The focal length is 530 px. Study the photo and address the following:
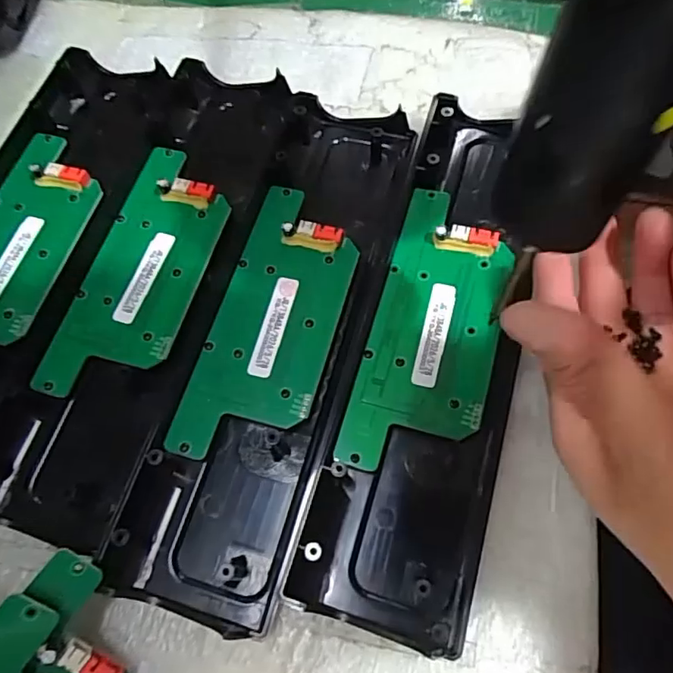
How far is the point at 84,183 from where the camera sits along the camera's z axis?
0.274 meters

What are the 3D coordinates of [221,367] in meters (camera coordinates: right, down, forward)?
(-0.050, 0.013, 0.234)

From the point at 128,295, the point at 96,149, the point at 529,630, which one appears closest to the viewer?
the point at 529,630

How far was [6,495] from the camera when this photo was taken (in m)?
0.221

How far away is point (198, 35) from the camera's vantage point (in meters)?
0.331

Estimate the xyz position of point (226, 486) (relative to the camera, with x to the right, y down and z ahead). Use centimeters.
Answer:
(-4.6, 6.2, 22.2)

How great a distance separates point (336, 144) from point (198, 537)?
20.6 centimetres

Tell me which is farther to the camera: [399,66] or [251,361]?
[399,66]

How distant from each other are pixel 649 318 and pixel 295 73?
0.236 m

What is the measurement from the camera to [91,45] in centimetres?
33.1

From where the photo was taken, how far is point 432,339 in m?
0.233

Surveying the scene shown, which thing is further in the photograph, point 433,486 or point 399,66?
point 399,66

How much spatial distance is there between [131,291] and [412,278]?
131 millimetres

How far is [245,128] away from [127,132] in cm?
6.6

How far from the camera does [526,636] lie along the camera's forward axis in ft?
0.643

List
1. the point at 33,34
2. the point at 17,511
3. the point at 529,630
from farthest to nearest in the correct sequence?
the point at 33,34
the point at 17,511
the point at 529,630

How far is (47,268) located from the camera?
0.846 ft

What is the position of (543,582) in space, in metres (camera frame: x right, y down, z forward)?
(0.079, 0.094, 0.205)

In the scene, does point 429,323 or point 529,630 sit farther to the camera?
point 429,323

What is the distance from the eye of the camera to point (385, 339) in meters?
0.236

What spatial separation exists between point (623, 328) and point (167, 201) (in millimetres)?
214

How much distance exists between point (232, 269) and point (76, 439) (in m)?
0.102

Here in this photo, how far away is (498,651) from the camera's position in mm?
195
